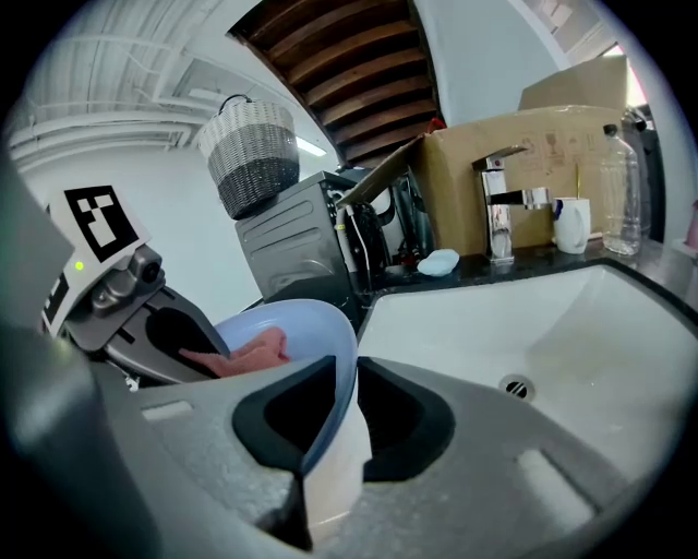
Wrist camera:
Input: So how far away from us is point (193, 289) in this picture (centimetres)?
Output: Approximately 135.8 cm
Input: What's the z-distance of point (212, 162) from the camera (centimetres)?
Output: Approximately 46.4 cm
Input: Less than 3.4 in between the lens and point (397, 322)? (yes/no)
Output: No
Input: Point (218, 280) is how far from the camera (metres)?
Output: Approximately 1.621 m
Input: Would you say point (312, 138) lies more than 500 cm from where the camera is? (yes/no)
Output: No
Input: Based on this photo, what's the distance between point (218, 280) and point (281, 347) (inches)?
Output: Approximately 80.1 in
